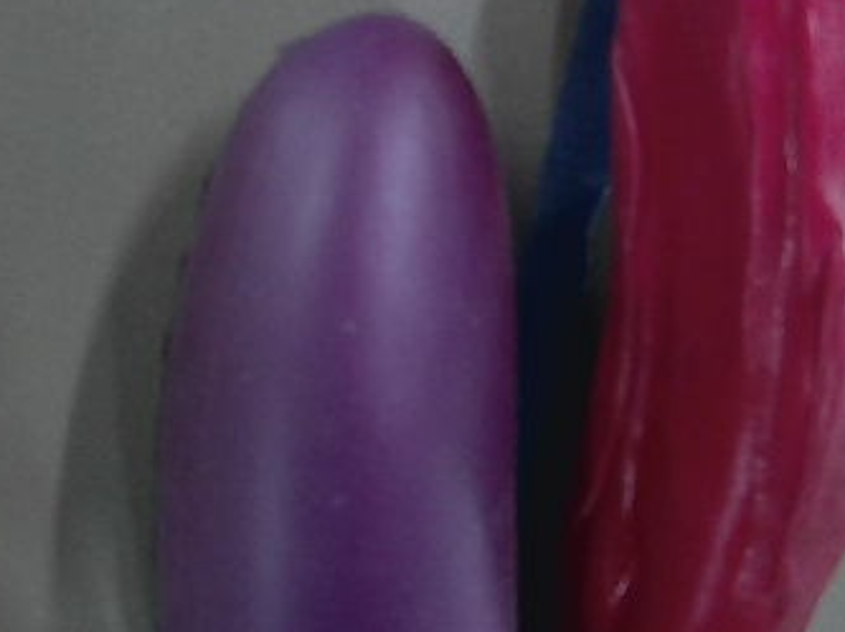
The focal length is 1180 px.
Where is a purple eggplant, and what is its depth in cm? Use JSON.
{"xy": [338, 399], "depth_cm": 12.0}
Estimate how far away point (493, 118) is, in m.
0.151
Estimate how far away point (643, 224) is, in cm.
13.9
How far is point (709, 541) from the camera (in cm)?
13.5
